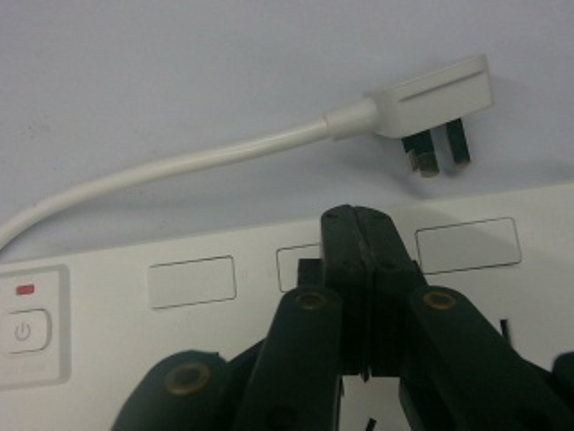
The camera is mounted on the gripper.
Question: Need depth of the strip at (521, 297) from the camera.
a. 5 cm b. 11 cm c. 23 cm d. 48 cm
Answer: b.

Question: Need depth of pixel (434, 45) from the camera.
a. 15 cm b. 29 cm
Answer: a.

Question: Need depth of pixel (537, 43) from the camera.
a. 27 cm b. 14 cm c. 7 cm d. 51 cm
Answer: b.

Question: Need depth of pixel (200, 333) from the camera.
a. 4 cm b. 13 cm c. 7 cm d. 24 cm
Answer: b.

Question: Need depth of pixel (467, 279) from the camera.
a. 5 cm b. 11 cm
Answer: b.

